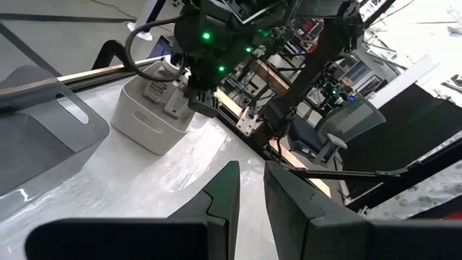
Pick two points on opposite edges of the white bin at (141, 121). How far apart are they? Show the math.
Physical size ≈ 12.5 cm
Opposite edges: (120, 96), (182, 137)
Size in the image = √((182 − 120)² + (137 − 96)²) = 74 px
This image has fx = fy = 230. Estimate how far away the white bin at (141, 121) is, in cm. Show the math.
Depth = focal length × physical size ÷ size in the image = 230 × 12.5 ÷ 74 = 38.9 cm
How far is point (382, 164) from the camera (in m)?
3.026
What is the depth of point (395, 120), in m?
3.369
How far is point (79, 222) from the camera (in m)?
0.034
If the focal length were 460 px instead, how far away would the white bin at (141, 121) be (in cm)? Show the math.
Depth = focal length × physical size ÷ size in the image = 460 × 12.5 ÷ 74 = 77.7 cm
